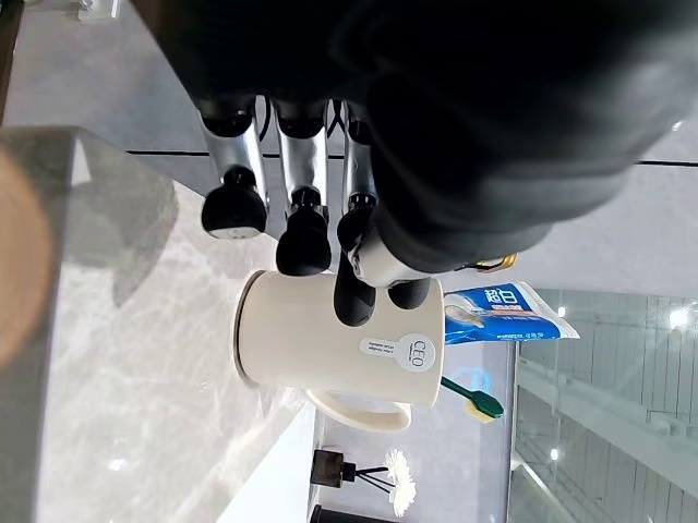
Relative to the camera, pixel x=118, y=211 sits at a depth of eleven centimetres.
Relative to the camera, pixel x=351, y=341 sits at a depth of twenty-one centimetres.
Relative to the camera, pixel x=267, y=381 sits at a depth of twenty-three centimetres.
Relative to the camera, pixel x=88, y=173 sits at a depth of ten centimetres.
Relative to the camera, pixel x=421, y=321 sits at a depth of twenty centimetres.
